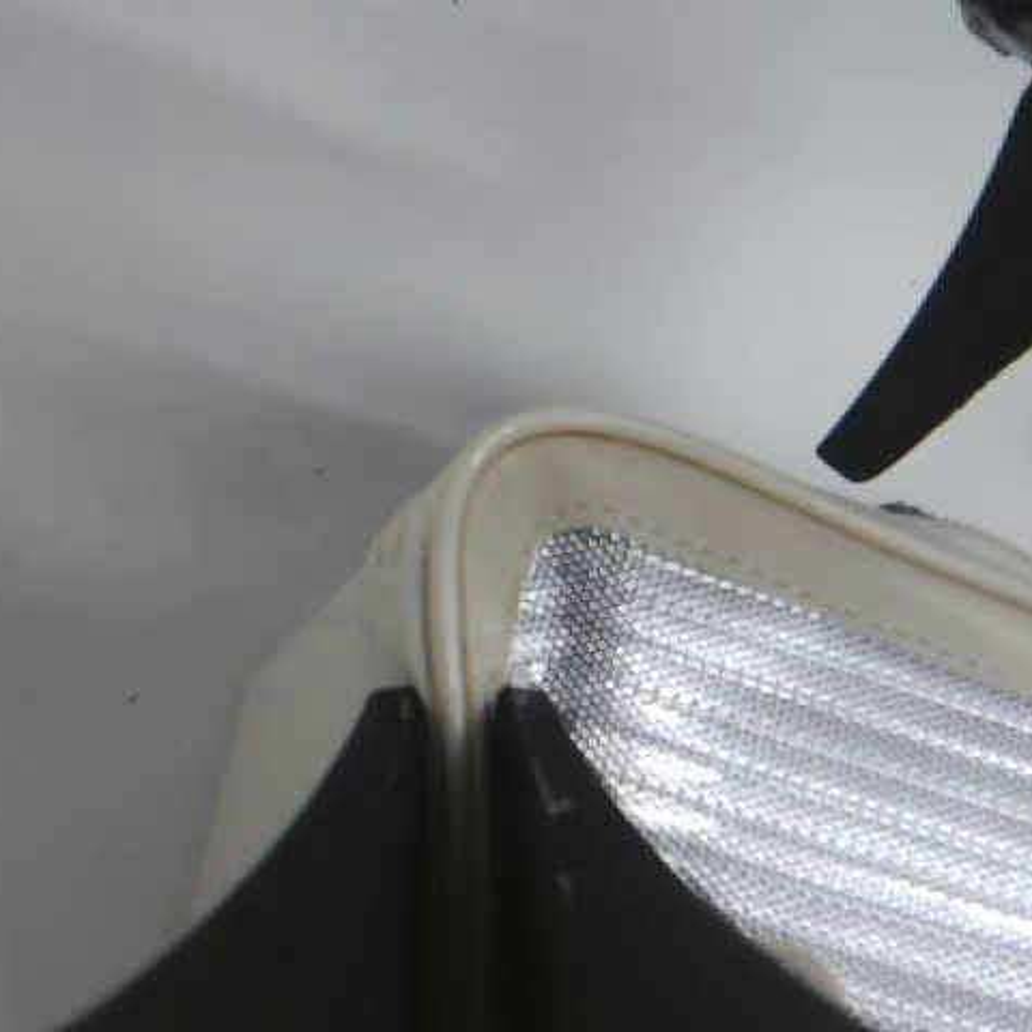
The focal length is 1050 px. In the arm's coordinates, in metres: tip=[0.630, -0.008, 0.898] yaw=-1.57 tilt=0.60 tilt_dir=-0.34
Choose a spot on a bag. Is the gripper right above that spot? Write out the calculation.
Bag: at (478, 740)
Where the gripper would land: (452, 759)
Gap right in the picture: about 0.000 m
Gap up in the picture: about 0.003 m
Picture right, in the arm's axes = (cos(yaw), sin(yaw)) = (cos(-1.57), sin(-1.57)) = (0.001, -1.000)
Picture up, in the arm's axes = (-sin(yaw), cos(yaw)) = (1.000, 0.001)
Move = gap right * picture right + gap up * picture up = 0.000 * (0.001, -1.000) + 0.003 * (1.000, 0.001) = (0.003, 0.000) m
Goal = tip + move = (0.630, -0.008) + (0.003, 0.000) = (0.633, -0.008) m
Distance to move = sqrt(0.003^2 + 0.000^2) = 0.003 m
Lined up (within 0.02 m)? 0.003 < 0.02, so yes
